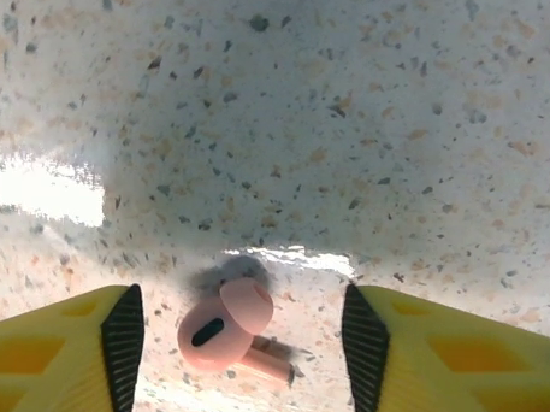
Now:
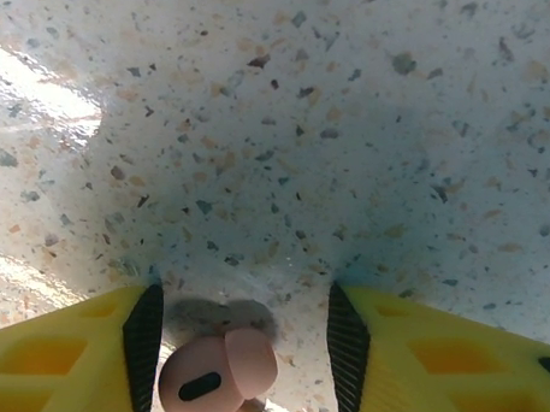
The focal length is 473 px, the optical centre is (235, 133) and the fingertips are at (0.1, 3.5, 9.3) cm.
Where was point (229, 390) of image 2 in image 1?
[234, 330]
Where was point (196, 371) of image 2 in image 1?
[204, 321]
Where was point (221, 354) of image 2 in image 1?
[221, 305]
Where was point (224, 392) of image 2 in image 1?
[229, 332]
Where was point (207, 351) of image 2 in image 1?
[211, 304]
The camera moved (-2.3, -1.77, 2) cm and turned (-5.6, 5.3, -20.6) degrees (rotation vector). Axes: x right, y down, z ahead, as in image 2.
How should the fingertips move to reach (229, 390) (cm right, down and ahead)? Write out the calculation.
Match in image 1: (234, 330)
Lens distortion: small
With the camera's turn undone = (234, 330) rotated by (5.6, -5.3, 20.6) degrees = (132, 260)
Disparity in y = 260 − 390 = -130 px
Pixels from centre = 260 − 133 = 127 px
Depth = (focal length × move down − pixels from centre × move ahead) ÷ disparity = (473 × (-1.77) − 127 × 2) ÷ (-130) = (-837.21 − 254) ÷ (-130) = -1091.21 ÷ (-130) = 8.4 cm
Right of the camera = (x − centre x) × depth ÷ focal length = (229 − 235) × 8.4 ÷ 473 = -0.1 cm
Down from the camera = (y − centre y) × depth ÷ focal length = (390 − 133) × 8.4 ÷ 473 = 4.6 cm
From the fingertips = (right, down, depth) − fingertips = (-0.1, 4.6, 8.4) − (0.1, 3.5, 9.3) = (-0.2, 1.1, -0.9) cm
Between the fingers? yes
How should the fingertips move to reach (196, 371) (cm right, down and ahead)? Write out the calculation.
Match in image 1: (204, 321)
Lens distortion: small
With the camera's turn undone = (204, 321) rotated by (5.6, -5.3, 20.6) degrees = (107, 243)
Disparity in y = 243 − 371 = -128 px
Pixels from centre = 243 − 133 = 110 px
Depth = (focal length × move down − pixels from centre × move ahead) ÷ disparity = (473 × (-1.77) − 110 × 2) ÷ (-128) = (-837.21 − 220) ÷ (-128) = -1057.21 ÷ (-128) = 8.3 cm
Right of the camera = (x − centre x) × depth ÷ focal length = (196 − 235) × 8.3 ÷ 473 = -0.7 cm
Down from the camera = (y − centre y) × depth ÷ focal length = (371 − 133) × 8.3 ÷ 473 = 4.2 cm
From the fingertips = (right, down, depth) − fingertips = (-0.7, 4.2, 8.3) − (0.1, 3.5, 9.3) = (-0.8, 0.7, -1.0) cm
Between the fingers? yes
